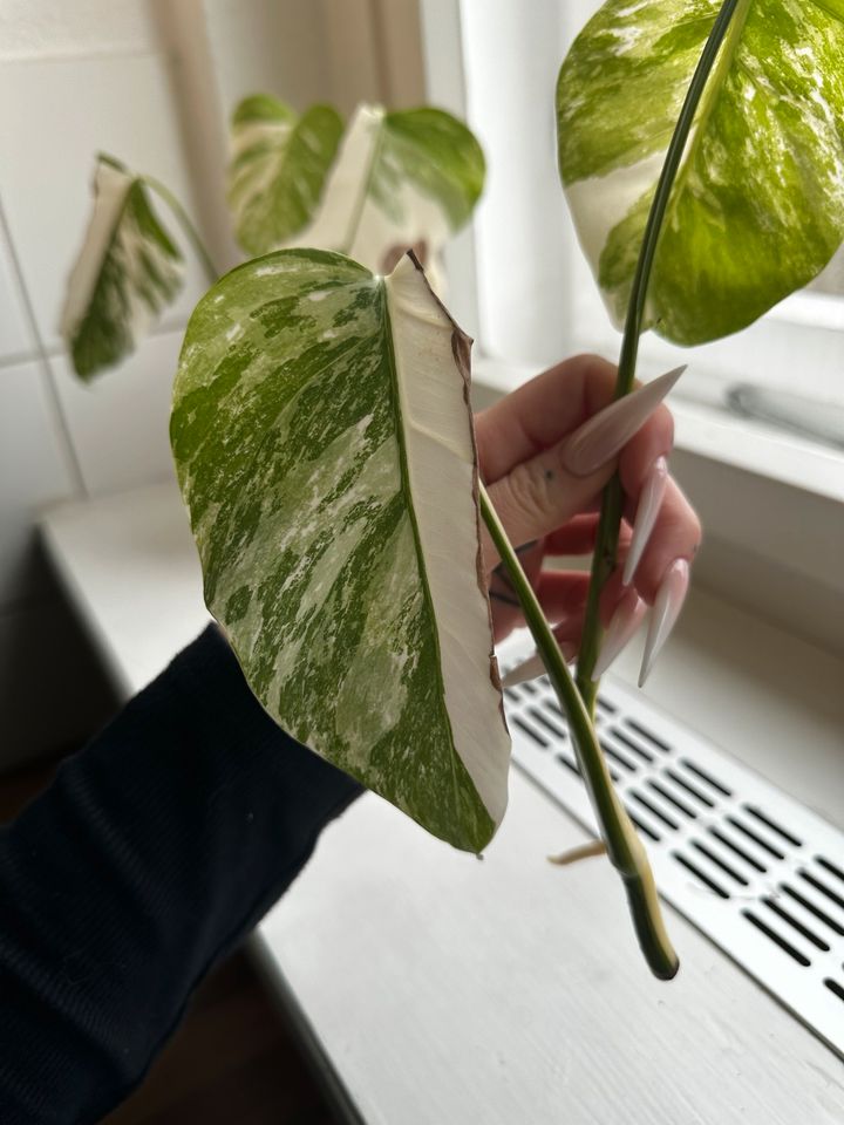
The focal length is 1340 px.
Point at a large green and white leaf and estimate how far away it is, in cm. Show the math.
Pixel: (348, 526)
Edges: (273, 254), (456, 845)
Apparent span = √((456 - 273)² + (845 - 254)²) = 619 px
Actual span ≈ 10.9 cm
Depth = focal length · actual span / apparent span = 1340 · 10.9 / 619 = 23.6 cm
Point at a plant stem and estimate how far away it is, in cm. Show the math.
Pixel: (593, 766)
Edges: (481, 485), (671, 977)
Apparent span = √((671 - 481)² + (977 - 485)²) = 527 px
Actual span ≈ 11.6 cm
Depth = focal length · actual span / apparent span = 1340 · 11.6 / 527 = 29.5 cm
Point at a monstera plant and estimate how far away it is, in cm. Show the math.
Pixel: (273, 210)
Edges: (69, 284), (474, 140)
Apparent span = √((474 - 69)² + (284 - 140)²) = 430 px
Actual span ≈ 16.3 cm
Depth = focal length · actual span / apparent span = 1340 · 16.3 / 430 = 50.8 cm
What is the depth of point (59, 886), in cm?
33.4
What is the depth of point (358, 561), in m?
0.237
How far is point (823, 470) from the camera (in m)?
0.439
